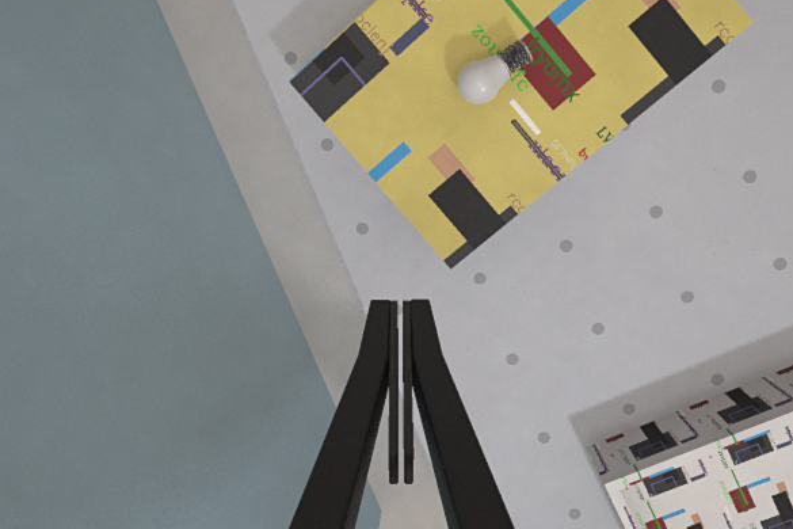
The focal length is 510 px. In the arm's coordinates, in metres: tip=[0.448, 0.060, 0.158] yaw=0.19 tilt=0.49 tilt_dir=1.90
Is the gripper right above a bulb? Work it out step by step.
Bulb: pixel (491, 72)
Where the gripper would land: (421, 215)
Gap right in the picture ≈ 0.035 m
Gap up in the picture ≈ 0.076 m
Picture right, in the arm's axes = (cos(yaw), sin(yaw)) = (cos(0.19), sin(0.19)) = (0.982, 0.189)
Picture up, in the arm's axes = (-sin(yaw), cos(yaw)) = (-0.189, 0.982)
Move = gap right × picture right + gap up × picture up = 0.035 × (0.982, 0.189) + 0.076 × (-0.189, 0.982) = (0.020, 0.081) m
Target = tip + move = (0.448, 0.060) + (0.020, 0.081) = (0.468, 0.141) m
Distance to move = √(0.020² + 0.081²) = 0.083 m
Lined up (within 0.02 m)? 0.083 ≥ 0.02, so no
